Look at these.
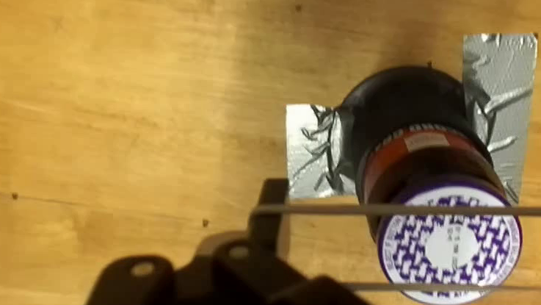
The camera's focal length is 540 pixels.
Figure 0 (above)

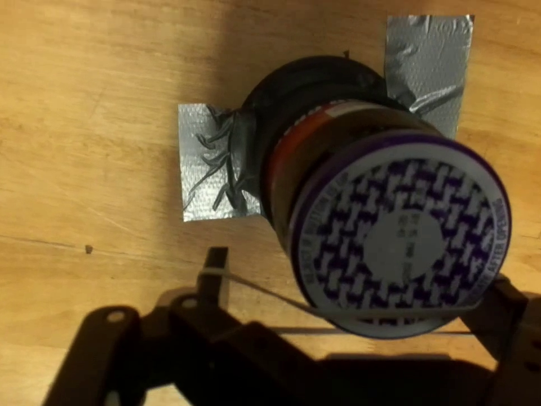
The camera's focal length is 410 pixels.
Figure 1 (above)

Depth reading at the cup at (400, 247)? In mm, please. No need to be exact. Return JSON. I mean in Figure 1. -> {"value_mm": 121}
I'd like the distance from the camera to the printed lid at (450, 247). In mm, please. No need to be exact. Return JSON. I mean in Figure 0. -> {"value_mm": 233}
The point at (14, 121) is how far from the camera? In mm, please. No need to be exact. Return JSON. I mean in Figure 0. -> {"value_mm": 383}
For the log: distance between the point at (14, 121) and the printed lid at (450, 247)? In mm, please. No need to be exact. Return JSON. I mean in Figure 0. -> {"value_mm": 298}
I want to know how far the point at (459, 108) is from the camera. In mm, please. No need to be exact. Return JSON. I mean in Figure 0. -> {"value_mm": 325}
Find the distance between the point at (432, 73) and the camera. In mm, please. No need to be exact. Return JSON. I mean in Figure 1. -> {"value_mm": 236}
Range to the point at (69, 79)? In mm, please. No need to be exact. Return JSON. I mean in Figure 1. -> {"value_mm": 223}
